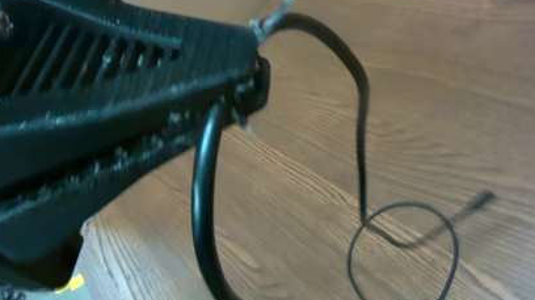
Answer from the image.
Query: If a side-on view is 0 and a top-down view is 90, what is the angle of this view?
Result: approx. 42 deg
